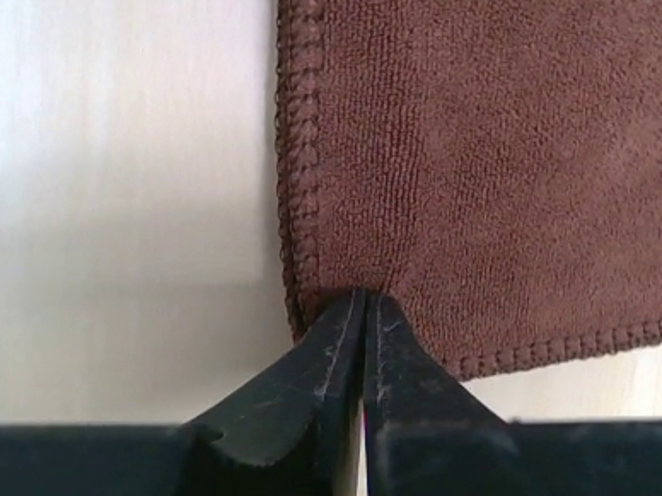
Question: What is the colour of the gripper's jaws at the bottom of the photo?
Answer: The gripper's jaws are black.

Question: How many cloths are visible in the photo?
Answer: One cloth.

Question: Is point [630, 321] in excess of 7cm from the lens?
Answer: Yes.

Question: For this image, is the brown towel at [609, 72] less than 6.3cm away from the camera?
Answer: No.

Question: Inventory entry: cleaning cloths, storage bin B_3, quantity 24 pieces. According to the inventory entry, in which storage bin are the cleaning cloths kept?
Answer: Storage bin B_3.

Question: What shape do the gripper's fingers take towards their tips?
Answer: The fingers taper towards their tips.

